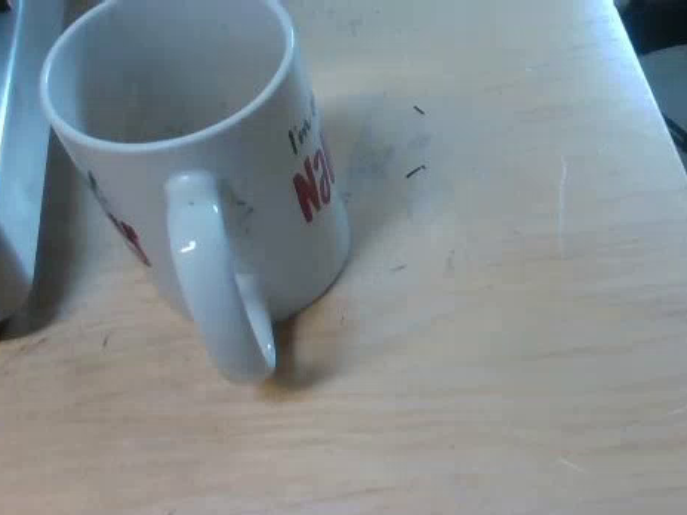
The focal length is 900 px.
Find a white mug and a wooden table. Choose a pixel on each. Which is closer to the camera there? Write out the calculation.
White mug: at (188, 163), depth: about 27.5 cm
Wooden table: at (484, 444), depth: about 31.5 cm
Compare the depths: 27.5 < 31.5
Closer: white mug
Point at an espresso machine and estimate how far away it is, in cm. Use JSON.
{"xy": [3, 178], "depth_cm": 33.5}
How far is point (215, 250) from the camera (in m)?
0.267
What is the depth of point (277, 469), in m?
0.315
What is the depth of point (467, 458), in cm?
31.3
